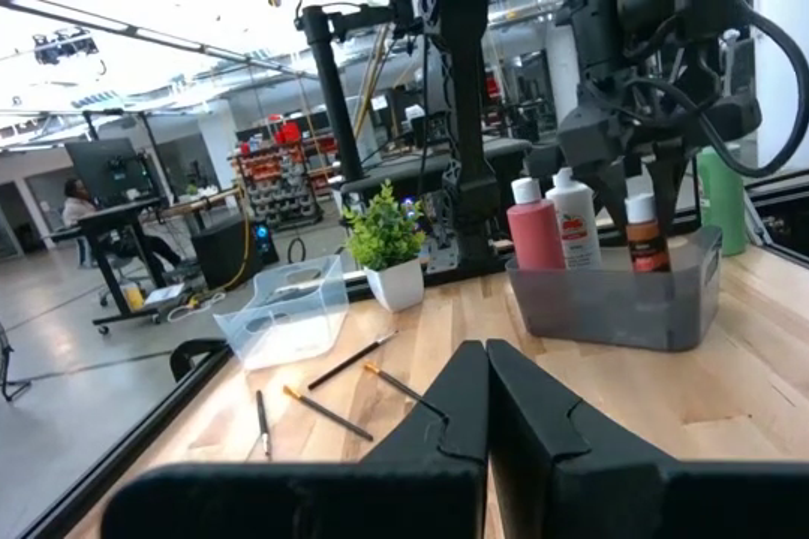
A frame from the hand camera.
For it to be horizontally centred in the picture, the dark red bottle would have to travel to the left.
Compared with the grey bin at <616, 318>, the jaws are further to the left in the image.
